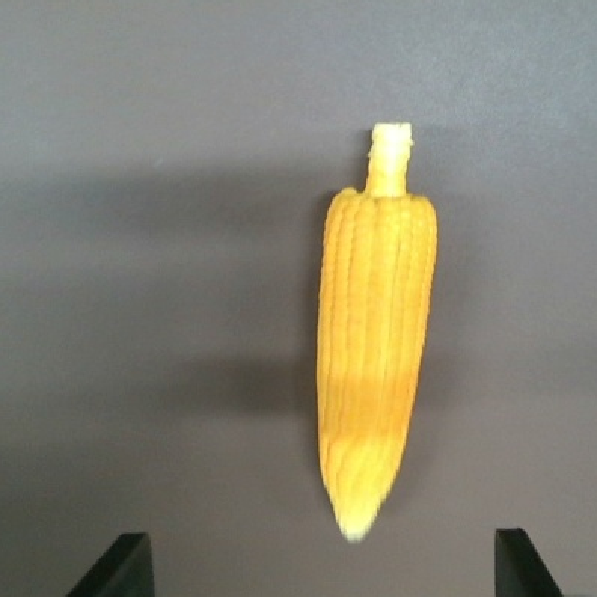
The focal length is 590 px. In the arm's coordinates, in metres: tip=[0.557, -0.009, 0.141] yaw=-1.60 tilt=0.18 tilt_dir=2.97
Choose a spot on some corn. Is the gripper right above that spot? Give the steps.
Corn: pixel (382, 228)
Where the gripper would land: (343, 383)
Offset right in the picture ~ 0.018 m
Offset up in the picture ~ 0.072 m
Picture right, in the arm's axes = (cos(yaw), sin(yaw)) = (cos(-1.60), sin(-1.60)) = (-0.029, -1.000)
Picture up, in the arm's axes = (-sin(yaw), cos(yaw)) = (1.000, -0.029)
Move = offset right * picture right + offset up * picture up = 0.018 * (-0.029, -1.000) + 0.072 * (1.000, -0.029) = (0.071, -0.020) m
Target = tip + move = (0.557, -0.009) + (0.071, -0.020) = (0.628, -0.029) m
Length of the move = sqrt(0.071**2 + (-0.020)**2) = 0.074 m
Lined up (within 0.02 m)? 0.074 >= 0.02, so no
